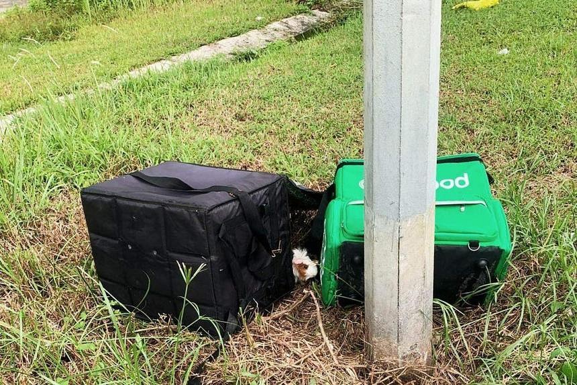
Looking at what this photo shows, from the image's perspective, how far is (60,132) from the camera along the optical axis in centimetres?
307

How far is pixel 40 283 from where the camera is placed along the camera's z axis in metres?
2.22

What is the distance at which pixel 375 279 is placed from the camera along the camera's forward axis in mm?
1560

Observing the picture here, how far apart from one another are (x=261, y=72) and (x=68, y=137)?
6.75 feet

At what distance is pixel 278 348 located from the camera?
185 cm

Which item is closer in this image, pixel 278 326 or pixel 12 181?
pixel 278 326

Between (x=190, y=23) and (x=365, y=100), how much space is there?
568 cm

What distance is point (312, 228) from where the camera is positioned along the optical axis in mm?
2250

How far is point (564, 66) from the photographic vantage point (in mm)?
3844

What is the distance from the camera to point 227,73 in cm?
461

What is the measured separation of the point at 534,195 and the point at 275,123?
68.6 inches

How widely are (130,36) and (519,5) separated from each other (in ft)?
14.0

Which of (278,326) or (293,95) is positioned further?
(293,95)

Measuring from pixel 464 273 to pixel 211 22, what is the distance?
217 inches

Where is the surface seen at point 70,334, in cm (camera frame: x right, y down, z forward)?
(-77, 50, 188)

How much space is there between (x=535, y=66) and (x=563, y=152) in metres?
1.33

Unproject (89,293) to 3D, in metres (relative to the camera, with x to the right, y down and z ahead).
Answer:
(-0.80, 0.41, 2.15)

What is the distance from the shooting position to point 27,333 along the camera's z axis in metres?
1.80

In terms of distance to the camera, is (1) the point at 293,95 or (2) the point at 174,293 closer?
(2) the point at 174,293

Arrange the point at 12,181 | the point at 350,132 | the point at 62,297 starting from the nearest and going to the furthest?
the point at 62,297 → the point at 12,181 → the point at 350,132

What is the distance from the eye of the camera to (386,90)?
1.34 m

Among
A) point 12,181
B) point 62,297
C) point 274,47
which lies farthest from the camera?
point 274,47

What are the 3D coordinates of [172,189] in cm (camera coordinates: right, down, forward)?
(-42, -1, 195)
